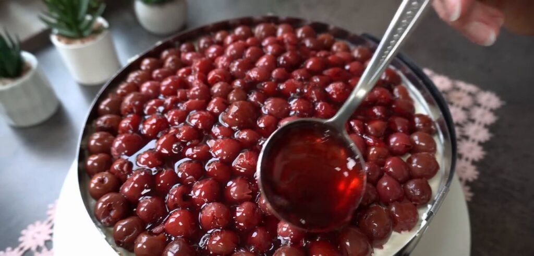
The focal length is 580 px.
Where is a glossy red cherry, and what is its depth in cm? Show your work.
Location: (376, 225)
Opposite edges: (371, 206), (381, 245)
Size in the image = sqrt((381 - 371)^2 + (245 - 206)^2) = 40 px
Actual size ≈ 2.1 cm
Depth = focal length * actual size / size in the image = 580 * 2.1 / 40 = 30.4 cm
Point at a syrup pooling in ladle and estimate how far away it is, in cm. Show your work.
Location: (313, 177)
Opposite edges: (287, 130), (339, 224)
Size in the image = sqrt((339 - 287)^2 + (224 - 130)^2) = 107 px
Actual size ≈ 5.8 cm
Depth = focal length * actual size / size in the image = 580 * 5.8 / 107 = 31.4 cm
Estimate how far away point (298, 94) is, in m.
0.37
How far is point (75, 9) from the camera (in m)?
0.45
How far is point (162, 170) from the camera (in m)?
0.33
